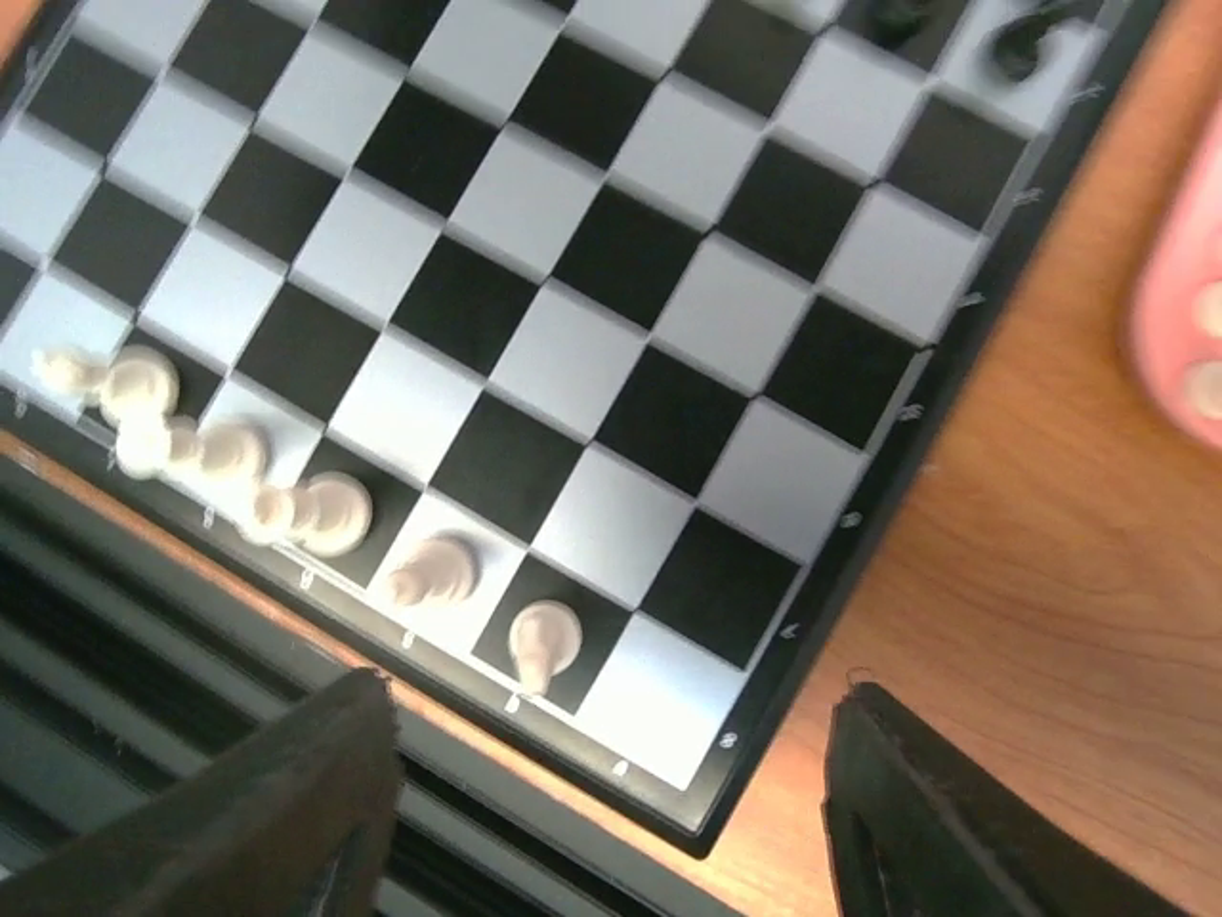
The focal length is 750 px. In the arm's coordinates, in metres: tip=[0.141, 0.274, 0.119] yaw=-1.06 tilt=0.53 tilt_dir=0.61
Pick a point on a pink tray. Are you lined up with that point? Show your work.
Pink tray: at (1177, 306)
Going straight down, the gripper lands at: (645, 620)
Gap right in the picture: about 0.142 m
Gap up in the picture: about 0.082 m
Picture right, in the arm's axes = (cos(yaw), sin(yaw)) = (cos(-1.06), sin(-1.06)) = (0.489, -0.872)
Picture up, in the arm's axes = (-sin(yaw), cos(yaw)) = (0.872, 0.489)
Move = gap right * picture right + gap up * picture up = 0.142 * (0.489, -0.872) + 0.082 * (0.872, 0.489) = (0.141, -0.084) m
New position = tip + move = (0.141, 0.274) + (0.141, -0.084) = (0.282, 0.190) m
Distance to move = sqrt(0.141^2 + (-0.084)^2) = 0.164 m
Lined up (within 0.02 m)? 0.164 >= 0.02, so no
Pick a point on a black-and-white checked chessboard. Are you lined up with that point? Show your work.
Black-and-white checked chessboard: at (631, 285)
Going straight down, the gripper lands at: (645, 620)
Gap right in the picture: about -0.004 m
Gap up in the picture: about 0.086 m
Picture right, in the arm's axes = (cos(yaw), sin(yaw)) = (cos(-1.06), sin(-1.06)) = (0.489, -0.872)
Picture up, in the arm's axes = (-sin(yaw), cos(yaw)) = (0.872, 0.489)
Move = gap right * picture right + gap up * picture up = -0.004 * (0.489, -0.872) + 0.086 * (0.872, 0.489) = (0.073, 0.046) m
New position = tip + move = (0.141, 0.274) + (0.073, 0.046) = (0.214, 0.320) m
Distance to move = sqrt(0.073^2 + 0.046^2) = 0.086 m
Lined up (within 0.02 m)? 0.086 >= 0.02, so no
